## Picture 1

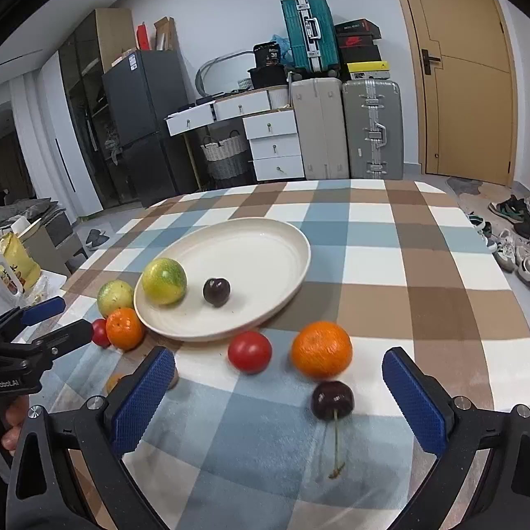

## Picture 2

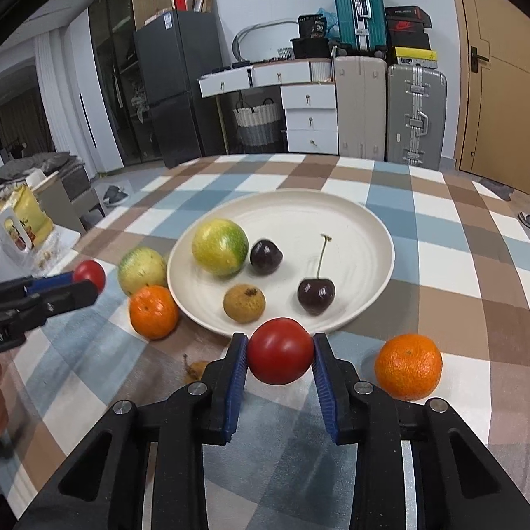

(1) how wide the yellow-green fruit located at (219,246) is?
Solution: approx. 4.7 centimeters
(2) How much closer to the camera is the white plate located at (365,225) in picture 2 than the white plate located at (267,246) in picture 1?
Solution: 7.3 centimeters
